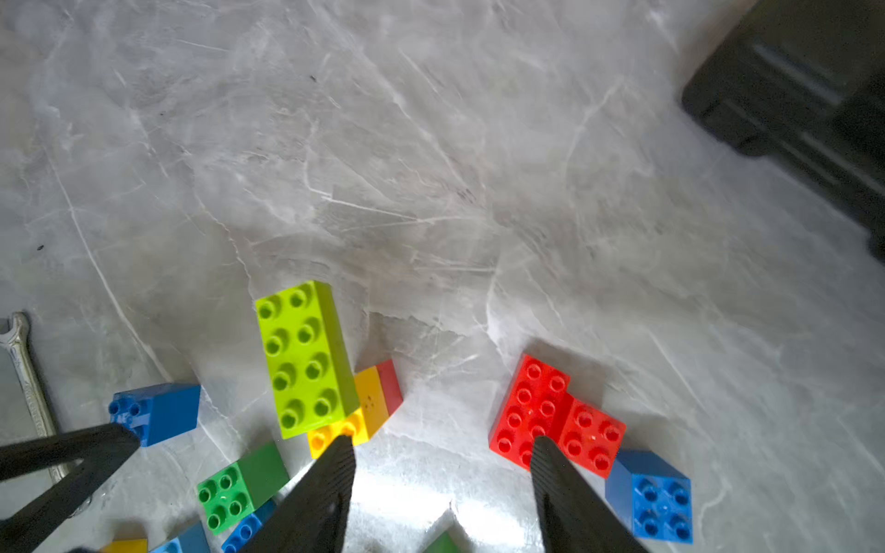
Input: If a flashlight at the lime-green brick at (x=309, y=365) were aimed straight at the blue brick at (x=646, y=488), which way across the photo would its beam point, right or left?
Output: Right
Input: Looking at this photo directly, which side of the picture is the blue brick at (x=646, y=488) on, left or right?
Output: Right
